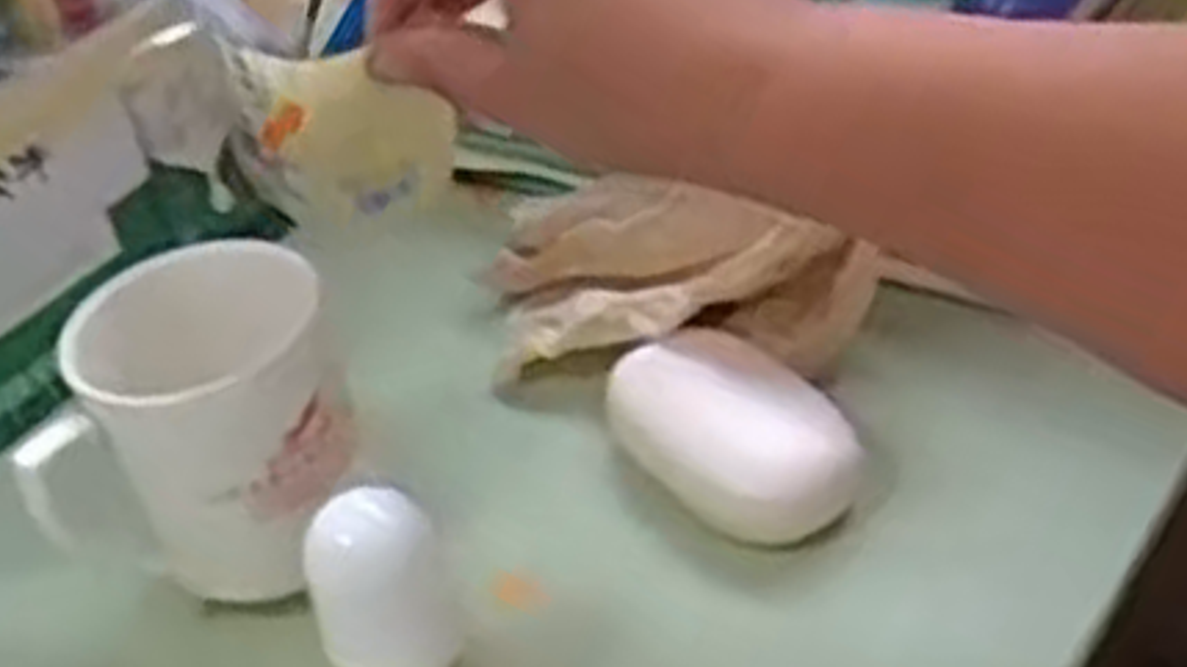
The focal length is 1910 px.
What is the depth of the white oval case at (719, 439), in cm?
59.9
